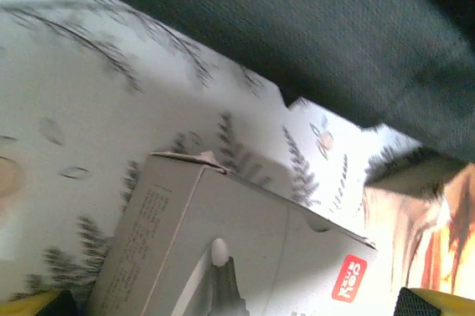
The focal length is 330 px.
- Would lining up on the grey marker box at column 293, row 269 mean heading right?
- Yes
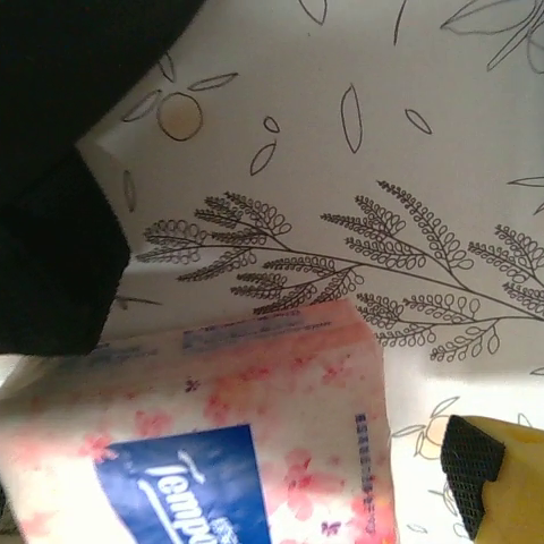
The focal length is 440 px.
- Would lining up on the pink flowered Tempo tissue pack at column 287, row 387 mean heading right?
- Yes
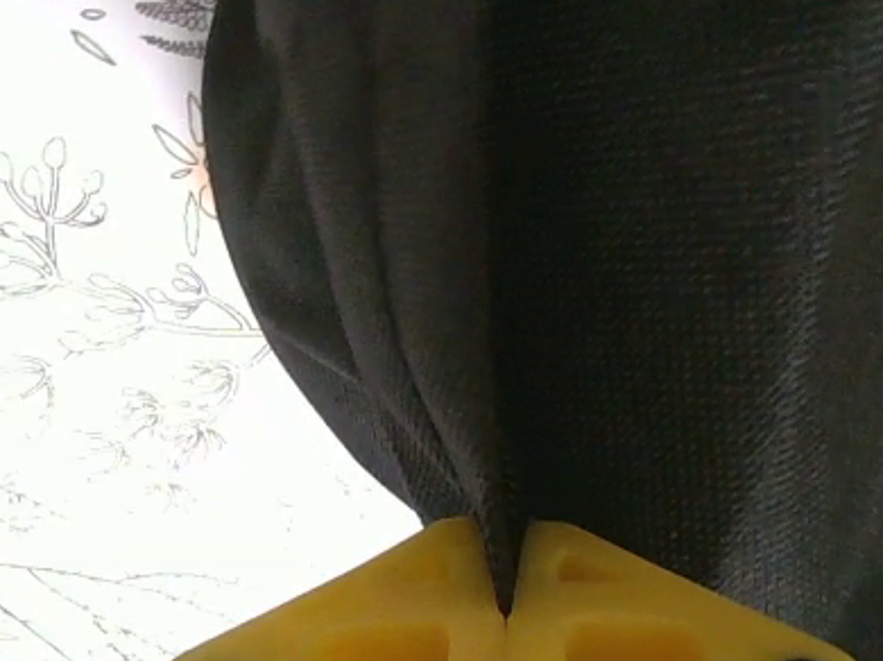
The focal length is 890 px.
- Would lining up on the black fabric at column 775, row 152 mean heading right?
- Yes
